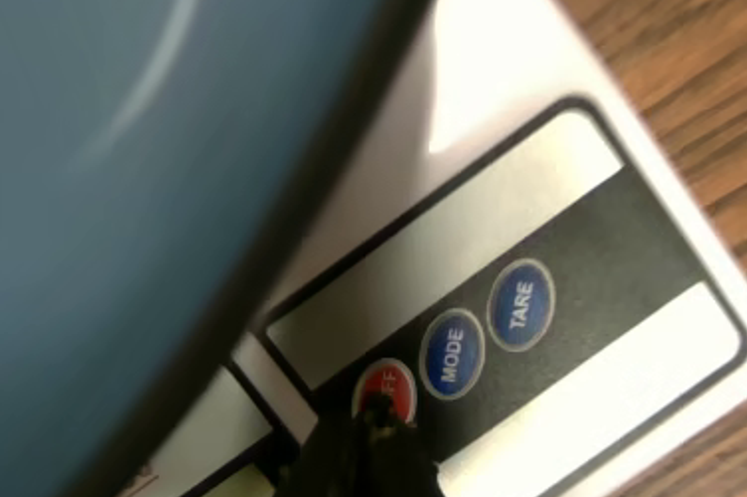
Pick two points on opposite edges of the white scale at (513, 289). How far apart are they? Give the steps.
Real size ≈ 7.1 cm
Edges: (298, 255), (637, 473)
Apparent size = √((637 - 298)² + (473 - 255)²) = 403 px
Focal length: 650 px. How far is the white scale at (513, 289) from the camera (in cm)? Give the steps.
Depth = focal length × real size / apparent size = 650 × 7.1 / 403 = 11.5 cm
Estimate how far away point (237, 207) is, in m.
0.11
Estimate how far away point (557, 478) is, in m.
0.11
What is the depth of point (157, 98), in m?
0.11
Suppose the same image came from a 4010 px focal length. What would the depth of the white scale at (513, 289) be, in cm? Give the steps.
Depth = focal length × real size / apparent size = 4010 × 7.1 / 403 = 70.6 cm
